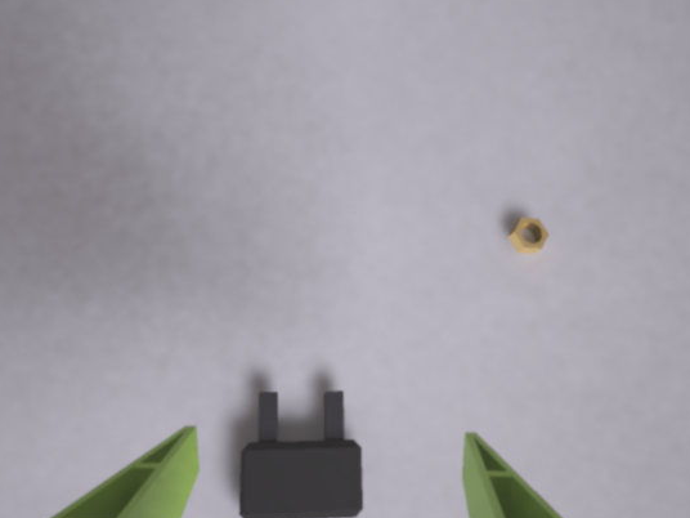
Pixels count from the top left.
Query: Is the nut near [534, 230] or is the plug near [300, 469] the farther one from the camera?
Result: the nut
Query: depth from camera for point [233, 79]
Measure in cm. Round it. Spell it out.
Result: twenty-four centimetres
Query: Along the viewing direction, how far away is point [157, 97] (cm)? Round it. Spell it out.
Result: twenty-four centimetres
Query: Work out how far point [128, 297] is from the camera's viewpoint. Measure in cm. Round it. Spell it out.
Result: twenty-one centimetres
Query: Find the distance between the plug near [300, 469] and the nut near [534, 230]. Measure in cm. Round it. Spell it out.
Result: thirteen centimetres
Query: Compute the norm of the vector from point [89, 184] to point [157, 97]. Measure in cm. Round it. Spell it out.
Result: four centimetres
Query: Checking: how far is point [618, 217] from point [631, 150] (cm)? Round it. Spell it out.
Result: four centimetres
